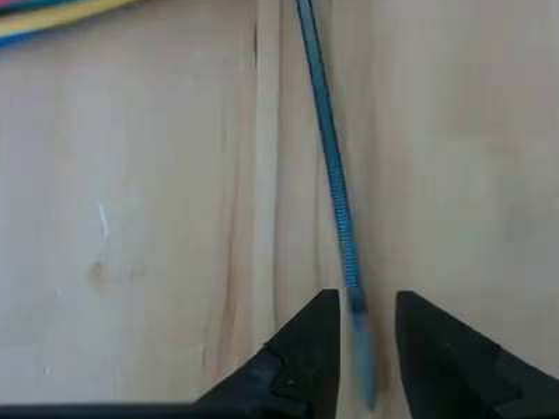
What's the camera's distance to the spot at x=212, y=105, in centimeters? Around 14.0 centimeters.
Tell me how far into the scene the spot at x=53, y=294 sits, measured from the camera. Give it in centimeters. Around 13.1 centimeters.
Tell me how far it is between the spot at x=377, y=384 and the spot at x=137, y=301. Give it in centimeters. Around 7.0 centimeters.
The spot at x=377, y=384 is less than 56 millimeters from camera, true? Nope.
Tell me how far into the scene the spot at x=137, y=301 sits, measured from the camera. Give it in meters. Around 0.129 meters.
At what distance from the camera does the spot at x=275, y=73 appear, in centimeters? Around 14.2 centimeters.
